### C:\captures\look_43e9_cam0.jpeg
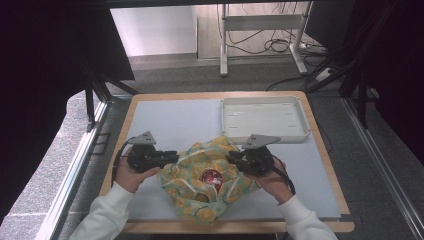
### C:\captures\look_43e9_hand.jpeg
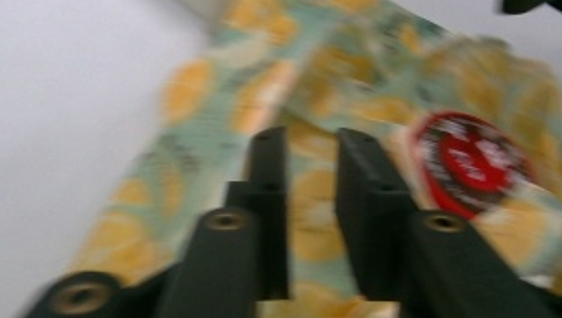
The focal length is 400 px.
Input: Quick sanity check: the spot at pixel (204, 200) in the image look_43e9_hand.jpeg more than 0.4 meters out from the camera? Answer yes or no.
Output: no
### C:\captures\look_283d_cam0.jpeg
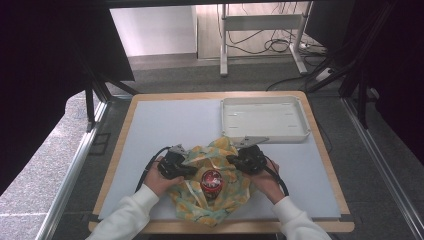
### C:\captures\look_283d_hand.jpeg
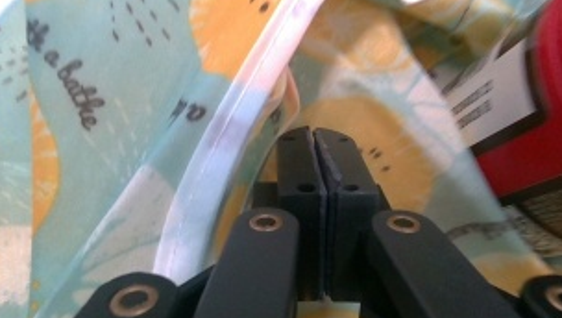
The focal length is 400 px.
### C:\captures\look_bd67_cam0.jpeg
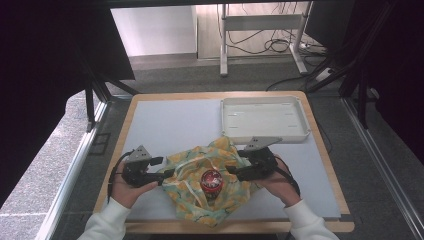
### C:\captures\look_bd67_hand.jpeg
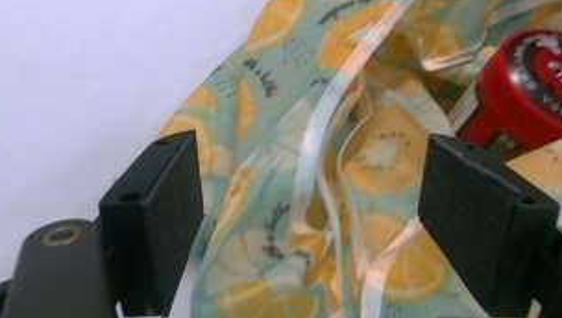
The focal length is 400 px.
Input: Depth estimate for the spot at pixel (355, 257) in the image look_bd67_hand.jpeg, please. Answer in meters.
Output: 0.153 meters
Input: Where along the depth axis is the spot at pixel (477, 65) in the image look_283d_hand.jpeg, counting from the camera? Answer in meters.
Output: 0.116 meters
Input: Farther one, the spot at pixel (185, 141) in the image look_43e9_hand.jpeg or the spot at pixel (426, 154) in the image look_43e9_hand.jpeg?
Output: the spot at pixel (185, 141) in the image look_43e9_hand.jpeg
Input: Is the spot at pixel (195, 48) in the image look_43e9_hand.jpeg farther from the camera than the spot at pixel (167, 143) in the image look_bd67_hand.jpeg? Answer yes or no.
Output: yes
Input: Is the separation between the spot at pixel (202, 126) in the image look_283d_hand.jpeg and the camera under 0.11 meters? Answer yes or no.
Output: yes
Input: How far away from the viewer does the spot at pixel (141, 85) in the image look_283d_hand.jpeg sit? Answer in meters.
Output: 0.079 meters
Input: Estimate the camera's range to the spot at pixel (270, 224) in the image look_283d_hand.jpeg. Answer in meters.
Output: 0.070 meters
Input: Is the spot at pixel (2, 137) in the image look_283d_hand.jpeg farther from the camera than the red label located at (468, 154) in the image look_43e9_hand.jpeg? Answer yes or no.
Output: no
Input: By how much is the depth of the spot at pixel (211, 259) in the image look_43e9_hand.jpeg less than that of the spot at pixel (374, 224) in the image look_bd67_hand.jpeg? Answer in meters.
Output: 0.114 meters
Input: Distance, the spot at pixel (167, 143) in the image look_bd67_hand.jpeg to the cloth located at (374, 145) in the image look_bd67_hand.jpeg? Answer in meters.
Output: 0.121 meters
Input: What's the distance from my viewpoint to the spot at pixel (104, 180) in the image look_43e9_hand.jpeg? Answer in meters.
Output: 0.225 meters
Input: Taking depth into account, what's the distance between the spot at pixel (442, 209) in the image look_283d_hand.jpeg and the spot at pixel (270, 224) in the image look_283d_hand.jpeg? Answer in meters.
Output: 0.054 meters
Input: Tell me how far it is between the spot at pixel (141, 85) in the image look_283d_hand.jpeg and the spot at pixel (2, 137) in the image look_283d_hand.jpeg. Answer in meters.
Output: 0.041 meters
